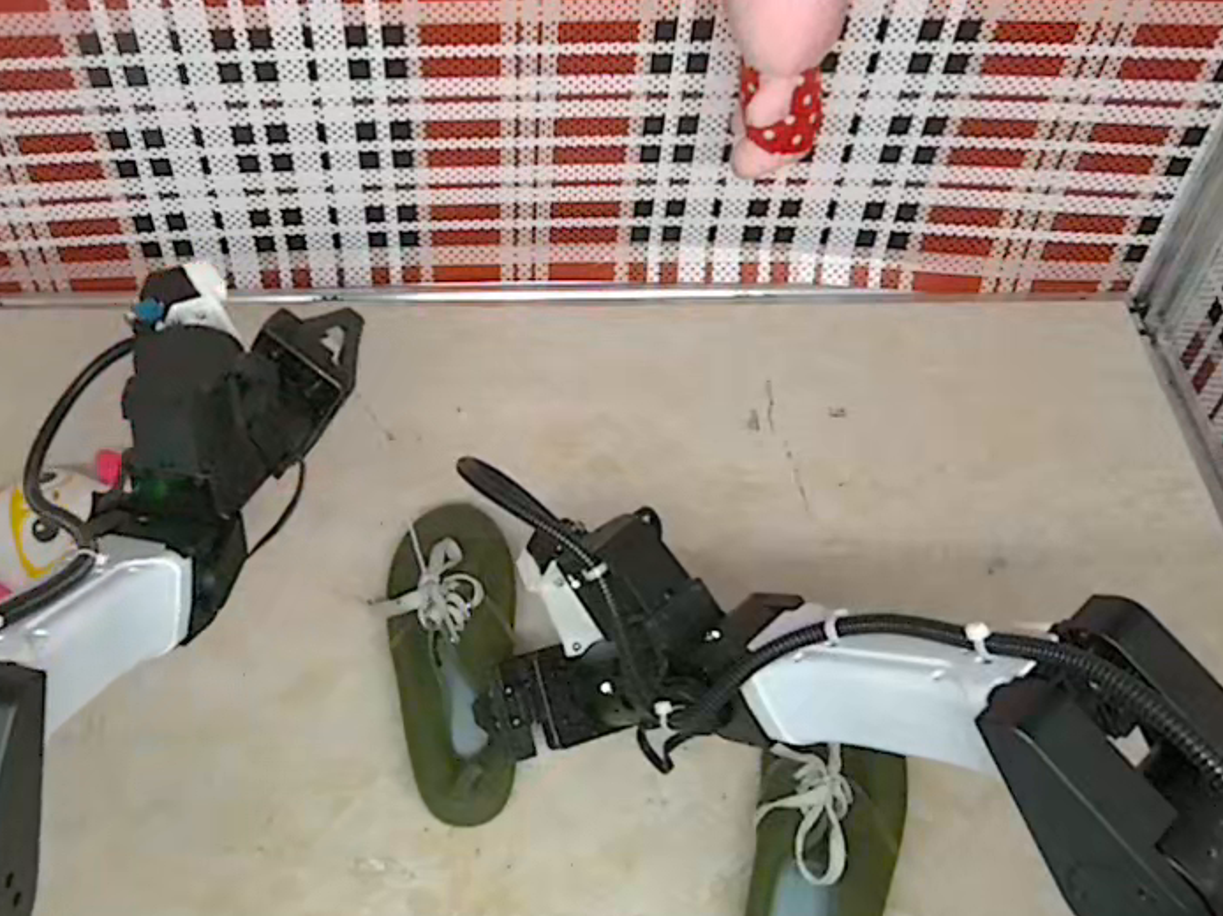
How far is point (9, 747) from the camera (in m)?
0.490
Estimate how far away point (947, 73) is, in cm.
110.0
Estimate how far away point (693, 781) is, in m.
0.934
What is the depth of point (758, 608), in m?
0.729
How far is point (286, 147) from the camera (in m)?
1.162
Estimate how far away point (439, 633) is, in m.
0.931
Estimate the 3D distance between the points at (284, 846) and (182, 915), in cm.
8.0
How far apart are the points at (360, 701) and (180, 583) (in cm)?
33.4
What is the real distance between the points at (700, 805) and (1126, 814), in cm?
44.6
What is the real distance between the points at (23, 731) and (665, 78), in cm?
80.7
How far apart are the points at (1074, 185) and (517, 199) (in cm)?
51.4
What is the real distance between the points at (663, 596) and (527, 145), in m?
0.548
